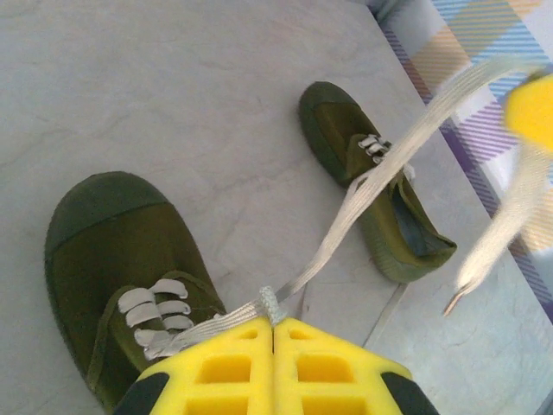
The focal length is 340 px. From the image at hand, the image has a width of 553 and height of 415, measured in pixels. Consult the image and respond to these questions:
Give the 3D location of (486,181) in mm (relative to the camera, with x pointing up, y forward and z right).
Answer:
(50, 627, 401)

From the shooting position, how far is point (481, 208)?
1.827 feet

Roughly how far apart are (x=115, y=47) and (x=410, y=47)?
600mm

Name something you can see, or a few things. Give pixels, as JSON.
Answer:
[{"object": "lace", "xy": [344, 217]}]

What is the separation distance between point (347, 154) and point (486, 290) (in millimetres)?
295

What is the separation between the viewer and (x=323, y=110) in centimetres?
39.5

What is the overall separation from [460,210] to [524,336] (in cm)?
19.3

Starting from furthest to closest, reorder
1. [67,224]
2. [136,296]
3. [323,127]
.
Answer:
[323,127] → [67,224] → [136,296]

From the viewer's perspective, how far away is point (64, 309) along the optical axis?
20.3 cm

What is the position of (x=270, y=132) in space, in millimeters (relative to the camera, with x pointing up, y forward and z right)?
(88, 396, -1)

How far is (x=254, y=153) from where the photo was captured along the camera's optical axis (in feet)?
1.217

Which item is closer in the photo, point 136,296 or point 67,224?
point 136,296

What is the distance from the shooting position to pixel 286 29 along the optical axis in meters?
0.502

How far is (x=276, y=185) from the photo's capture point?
0.367m

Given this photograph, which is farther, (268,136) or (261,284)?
(268,136)

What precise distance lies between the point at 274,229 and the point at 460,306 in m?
0.273

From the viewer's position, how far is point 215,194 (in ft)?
1.068

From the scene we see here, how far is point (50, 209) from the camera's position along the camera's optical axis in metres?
0.252
